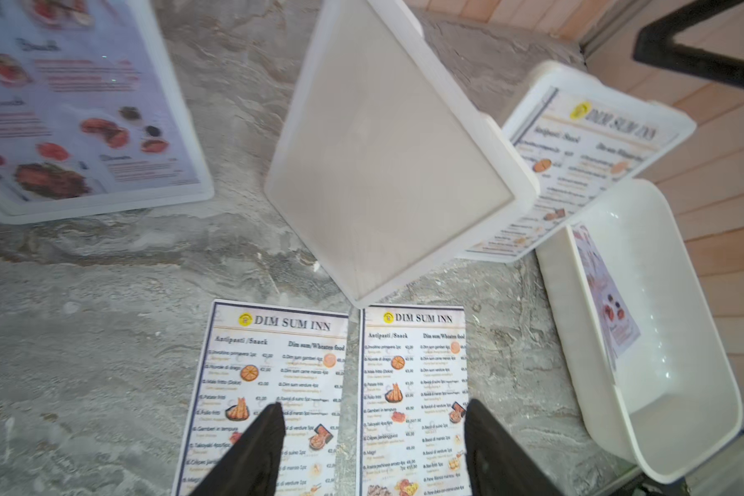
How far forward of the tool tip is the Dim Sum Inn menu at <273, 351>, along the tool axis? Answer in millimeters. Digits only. 148
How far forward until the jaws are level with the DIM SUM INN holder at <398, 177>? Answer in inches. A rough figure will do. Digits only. 6
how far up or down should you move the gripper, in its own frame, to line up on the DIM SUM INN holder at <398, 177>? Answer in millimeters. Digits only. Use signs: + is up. 43
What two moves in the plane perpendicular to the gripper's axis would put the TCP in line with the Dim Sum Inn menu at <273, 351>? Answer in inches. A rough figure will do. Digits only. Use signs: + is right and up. [-4, -5]
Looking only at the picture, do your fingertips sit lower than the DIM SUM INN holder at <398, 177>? yes
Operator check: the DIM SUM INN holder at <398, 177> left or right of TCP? right
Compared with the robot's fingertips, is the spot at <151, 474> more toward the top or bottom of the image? bottom
